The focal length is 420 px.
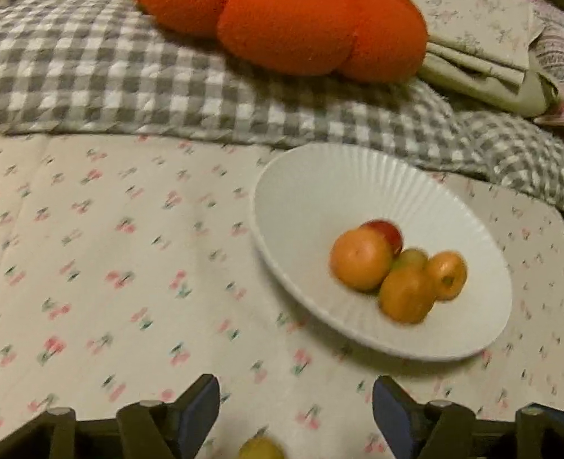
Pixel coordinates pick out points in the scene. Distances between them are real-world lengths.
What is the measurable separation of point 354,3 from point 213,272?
30.1 cm

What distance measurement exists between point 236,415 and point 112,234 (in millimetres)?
152

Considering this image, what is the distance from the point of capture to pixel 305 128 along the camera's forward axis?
1.311 ft

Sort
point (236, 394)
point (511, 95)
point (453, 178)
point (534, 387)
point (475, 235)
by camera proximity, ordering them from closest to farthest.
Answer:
1. point (236, 394)
2. point (534, 387)
3. point (475, 235)
4. point (453, 178)
5. point (511, 95)

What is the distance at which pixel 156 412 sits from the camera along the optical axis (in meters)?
0.10

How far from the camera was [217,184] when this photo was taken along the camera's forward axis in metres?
0.34

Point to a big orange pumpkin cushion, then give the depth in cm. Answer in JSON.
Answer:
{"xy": [280, 7], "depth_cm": 34.1}

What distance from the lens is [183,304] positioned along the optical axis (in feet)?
0.83

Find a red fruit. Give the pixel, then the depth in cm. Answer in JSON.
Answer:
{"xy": [386, 233], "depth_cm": 30.4}

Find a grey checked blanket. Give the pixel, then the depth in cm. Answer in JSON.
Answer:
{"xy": [49, 58], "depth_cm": 32.9}

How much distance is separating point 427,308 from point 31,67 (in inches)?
15.43

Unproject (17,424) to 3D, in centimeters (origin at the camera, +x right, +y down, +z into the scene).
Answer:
(-14.1, 9.7, 17.1)

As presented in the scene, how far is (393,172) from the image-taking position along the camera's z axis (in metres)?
0.37

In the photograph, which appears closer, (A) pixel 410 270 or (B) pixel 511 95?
(A) pixel 410 270

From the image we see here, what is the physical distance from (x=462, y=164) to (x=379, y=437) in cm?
33.2

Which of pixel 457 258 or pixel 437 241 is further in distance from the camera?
pixel 437 241

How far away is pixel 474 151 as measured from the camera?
463 millimetres

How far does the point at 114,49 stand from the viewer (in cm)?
35.6

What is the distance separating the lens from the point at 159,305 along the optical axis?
9.78 inches

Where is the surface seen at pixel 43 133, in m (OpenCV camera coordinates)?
(-0.216, -0.094, 0.332)

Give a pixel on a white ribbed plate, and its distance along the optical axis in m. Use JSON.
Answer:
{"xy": [313, 188], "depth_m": 0.335}
